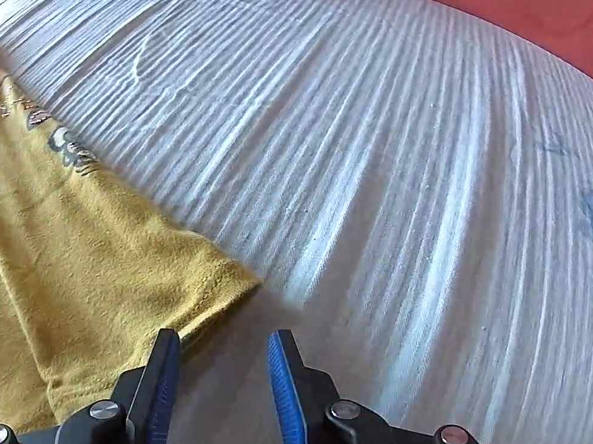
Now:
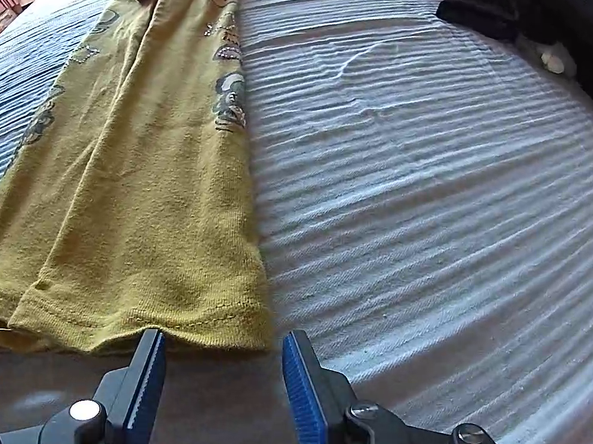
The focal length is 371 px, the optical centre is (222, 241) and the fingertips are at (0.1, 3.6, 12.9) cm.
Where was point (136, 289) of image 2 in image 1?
[129, 323]
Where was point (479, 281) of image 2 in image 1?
[345, 148]
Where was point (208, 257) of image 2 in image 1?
[161, 261]
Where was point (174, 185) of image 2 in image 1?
[84, 237]
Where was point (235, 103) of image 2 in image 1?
[79, 149]
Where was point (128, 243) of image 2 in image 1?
[90, 301]
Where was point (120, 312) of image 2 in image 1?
[138, 347]
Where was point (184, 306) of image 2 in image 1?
[176, 302]
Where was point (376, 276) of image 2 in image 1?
[278, 192]
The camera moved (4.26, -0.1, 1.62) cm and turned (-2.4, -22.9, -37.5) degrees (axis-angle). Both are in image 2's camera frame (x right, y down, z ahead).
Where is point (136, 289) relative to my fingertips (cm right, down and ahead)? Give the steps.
In image 1: (129, 323)
Lens distortion: small
Without the rotation = (129, 323) rotated by (2.4, 22.9, 37.5) degrees = (245, 281)
Shift in x = 245 - 136 = 109 px
Pixels from centre = 245 - 222 = 23 px
Depth = (focal length * move right - pixels from centre * move ahead) / shift = (371 * 4.26 - 23 * 1.62) / 109 = (1580.46 - 37.26) / 109 = 1543.2 / 109 = 14.2 cm
Right of the camera = (x - centre x) * depth / focal length = (136 - 222) * 14.2 / 371 = -3.3 cm
Down from the camera = (y - centre y) * depth / focal length = (289 - 241) * 14.2 / 371 = 1.8 cm
Offset = (right, down, depth) - fingertips = (-3.3, 1.8, 14.2) - (0.1, 3.6, 12.9) = (-3.4, -1.8, 1.3) cm
Between the fingers? no
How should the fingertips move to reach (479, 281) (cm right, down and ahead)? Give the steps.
In image 1: (345, 148)
Lens distortion: too large to triangulate
Depth by eye ≈ 13.1 cm
Right of the camera ≈ 11.1 cm
Down from the camera ≈ 1.7 cm
Offset = (right, down, depth) - fingertips = (11.1, 1.7, 13.1) - (0.1, 3.6, 12.9) = (11.0, -1.9, 0.2) cm
Between the fingers? no
